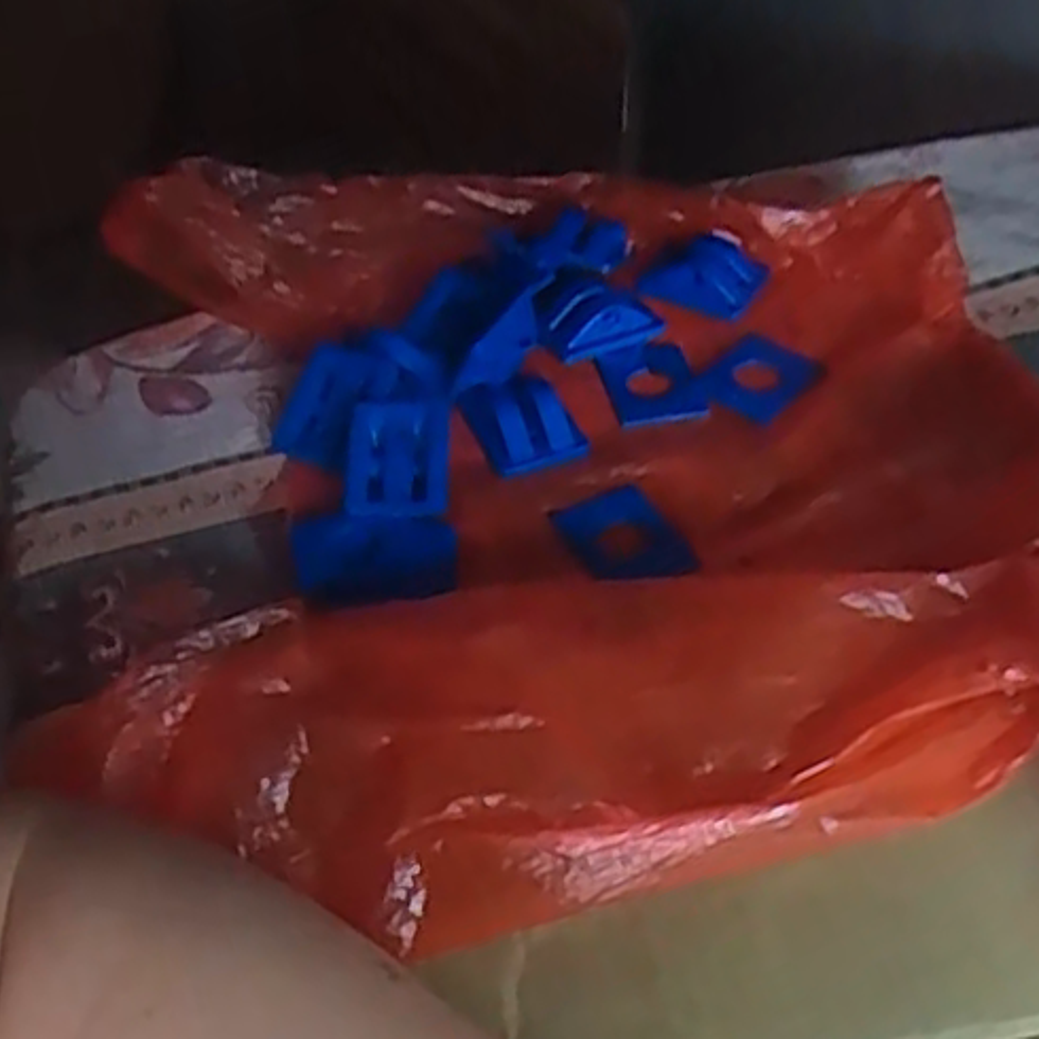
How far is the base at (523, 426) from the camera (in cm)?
43.8
